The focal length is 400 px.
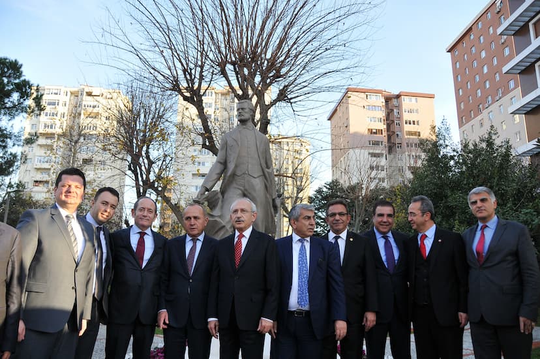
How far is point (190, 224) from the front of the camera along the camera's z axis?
393 centimetres

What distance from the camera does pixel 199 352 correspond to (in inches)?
141

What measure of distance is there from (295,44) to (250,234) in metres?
7.34

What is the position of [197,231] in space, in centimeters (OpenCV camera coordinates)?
(-70, 51, 394)

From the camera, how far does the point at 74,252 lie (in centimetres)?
324

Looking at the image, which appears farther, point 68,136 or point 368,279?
point 68,136

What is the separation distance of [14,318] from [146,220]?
1.49 metres

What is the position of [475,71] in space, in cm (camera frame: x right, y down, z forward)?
(2428, -1278, 4772)

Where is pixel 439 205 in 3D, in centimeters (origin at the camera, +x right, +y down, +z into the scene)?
(589, 89, 1398)

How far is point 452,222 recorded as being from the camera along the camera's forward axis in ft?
44.3

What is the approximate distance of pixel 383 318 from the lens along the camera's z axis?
13.1ft

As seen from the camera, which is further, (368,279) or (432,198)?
(432,198)

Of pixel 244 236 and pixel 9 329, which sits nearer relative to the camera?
pixel 9 329

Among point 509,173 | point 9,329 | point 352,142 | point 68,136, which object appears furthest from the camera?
point 352,142

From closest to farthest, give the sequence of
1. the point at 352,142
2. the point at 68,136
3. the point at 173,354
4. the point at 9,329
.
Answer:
the point at 9,329 < the point at 173,354 < the point at 68,136 < the point at 352,142

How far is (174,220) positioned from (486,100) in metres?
37.2

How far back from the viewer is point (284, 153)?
2312cm

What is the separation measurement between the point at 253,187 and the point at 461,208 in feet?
32.6

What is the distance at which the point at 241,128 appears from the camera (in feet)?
19.8

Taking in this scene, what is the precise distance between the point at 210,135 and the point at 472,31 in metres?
48.7

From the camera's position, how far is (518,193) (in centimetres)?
1290

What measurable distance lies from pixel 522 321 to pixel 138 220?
3588mm

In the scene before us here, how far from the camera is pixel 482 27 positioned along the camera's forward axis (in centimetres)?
4609
